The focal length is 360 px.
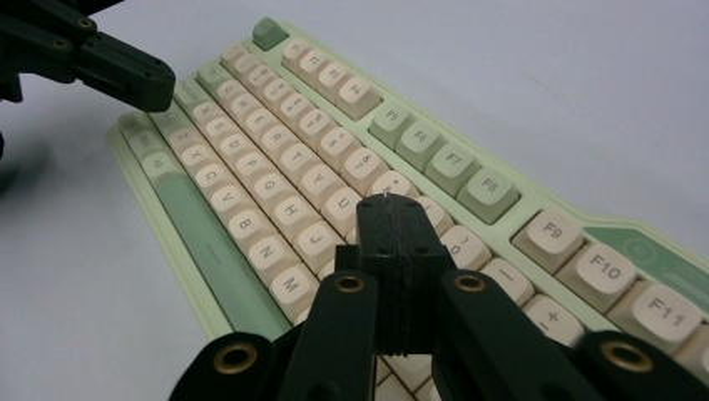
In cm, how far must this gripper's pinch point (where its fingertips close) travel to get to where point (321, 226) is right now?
4.8

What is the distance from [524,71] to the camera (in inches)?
9.15

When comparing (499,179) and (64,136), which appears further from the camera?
(64,136)

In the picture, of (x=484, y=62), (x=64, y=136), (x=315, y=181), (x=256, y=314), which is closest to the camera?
(x=256, y=314)

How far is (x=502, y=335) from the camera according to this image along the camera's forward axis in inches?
2.10

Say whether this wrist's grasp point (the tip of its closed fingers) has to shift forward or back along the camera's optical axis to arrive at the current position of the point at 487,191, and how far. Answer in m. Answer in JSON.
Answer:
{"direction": "forward", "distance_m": 0.030}

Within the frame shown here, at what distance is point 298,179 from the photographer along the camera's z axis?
0.174 meters

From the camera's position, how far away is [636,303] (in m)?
0.112

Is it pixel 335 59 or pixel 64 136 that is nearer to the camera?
pixel 335 59

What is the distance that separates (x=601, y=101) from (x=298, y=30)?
19.2cm

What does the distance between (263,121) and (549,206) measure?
0.144 meters

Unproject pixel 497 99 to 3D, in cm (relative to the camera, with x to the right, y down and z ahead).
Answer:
(8.8, -6.2, 22.2)

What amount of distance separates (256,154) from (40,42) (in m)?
0.103

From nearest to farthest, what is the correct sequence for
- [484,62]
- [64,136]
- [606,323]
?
[606,323] < [484,62] < [64,136]

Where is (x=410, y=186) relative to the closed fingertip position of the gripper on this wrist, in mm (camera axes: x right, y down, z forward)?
(15, -12, 39)

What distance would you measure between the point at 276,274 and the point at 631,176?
0.176 m

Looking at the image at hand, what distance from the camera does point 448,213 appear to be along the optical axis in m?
0.149

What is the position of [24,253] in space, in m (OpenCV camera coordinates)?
(-0.191, 0.031, 0.209)

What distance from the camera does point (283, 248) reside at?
6.00 inches

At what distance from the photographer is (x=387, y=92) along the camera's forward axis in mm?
195

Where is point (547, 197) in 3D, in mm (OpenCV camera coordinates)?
(78, -1, 145)

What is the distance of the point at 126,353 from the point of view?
0.547ft

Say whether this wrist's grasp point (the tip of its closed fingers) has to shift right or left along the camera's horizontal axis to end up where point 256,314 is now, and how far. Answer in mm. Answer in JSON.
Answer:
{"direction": "left", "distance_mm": 46}

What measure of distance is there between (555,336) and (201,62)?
30.3 centimetres

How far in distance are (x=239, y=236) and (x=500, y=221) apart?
10.9cm

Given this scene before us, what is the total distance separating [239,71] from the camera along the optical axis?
222 mm

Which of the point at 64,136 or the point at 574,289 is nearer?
the point at 574,289
